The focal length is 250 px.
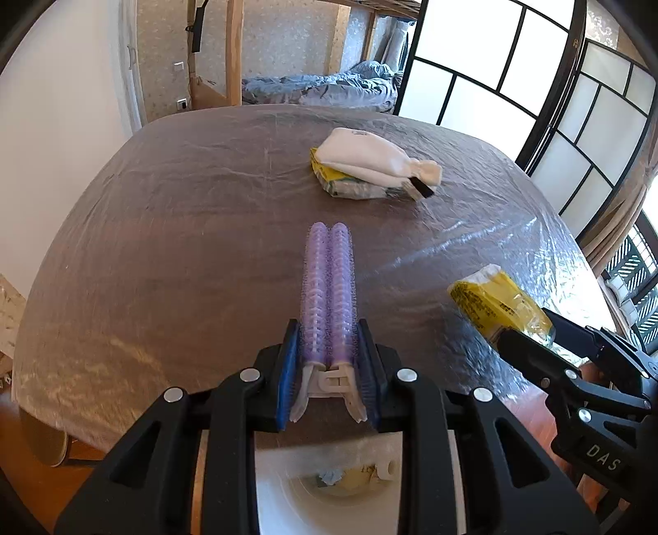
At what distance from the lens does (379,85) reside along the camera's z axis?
183.2 cm

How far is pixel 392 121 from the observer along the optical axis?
1.145 ft

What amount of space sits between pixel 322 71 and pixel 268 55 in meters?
0.716

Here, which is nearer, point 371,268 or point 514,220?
point 371,268

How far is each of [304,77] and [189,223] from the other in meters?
2.428

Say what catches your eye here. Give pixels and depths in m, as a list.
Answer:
- lilac bristled double hair-roller clip (327, 288): 0.120 m

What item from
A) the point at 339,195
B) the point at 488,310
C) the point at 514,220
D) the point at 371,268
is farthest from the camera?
the point at 514,220

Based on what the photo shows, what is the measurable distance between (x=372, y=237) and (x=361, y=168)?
56 mm

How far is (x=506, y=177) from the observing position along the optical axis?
0.309 meters

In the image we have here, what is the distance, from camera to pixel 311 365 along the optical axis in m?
0.095

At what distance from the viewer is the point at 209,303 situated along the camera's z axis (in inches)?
5.42

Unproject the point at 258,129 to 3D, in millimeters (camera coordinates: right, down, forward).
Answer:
(-86, -176, 276)

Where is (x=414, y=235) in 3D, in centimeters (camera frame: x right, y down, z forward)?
(7.1, -2.7, 19.3)

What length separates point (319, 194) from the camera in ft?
0.679

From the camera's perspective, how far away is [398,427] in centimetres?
6.4

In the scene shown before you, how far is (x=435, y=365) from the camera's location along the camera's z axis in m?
0.132

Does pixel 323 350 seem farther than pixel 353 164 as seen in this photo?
No

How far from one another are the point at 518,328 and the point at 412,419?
9.2cm
